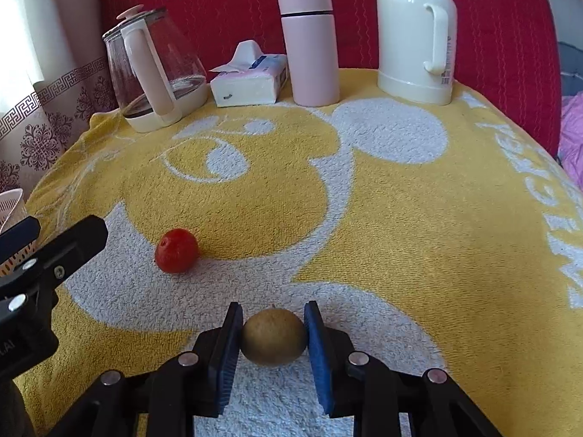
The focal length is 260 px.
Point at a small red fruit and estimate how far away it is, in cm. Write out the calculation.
Pixel: (176, 250)
Opposite edges: (177, 228), (177, 274)
Size in the image = 274 - 228 = 46 px
Actual size ≈ 2.9 cm
Depth = focal length × actual size / size in the image = 260 × 2.9 / 46 = 16.4 cm
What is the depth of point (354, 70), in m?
0.385
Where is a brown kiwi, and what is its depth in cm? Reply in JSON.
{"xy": [274, 339], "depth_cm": 10.1}
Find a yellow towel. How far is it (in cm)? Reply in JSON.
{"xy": [361, 225], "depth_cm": 16.9}
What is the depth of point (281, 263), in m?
0.161
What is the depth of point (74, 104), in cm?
53.6
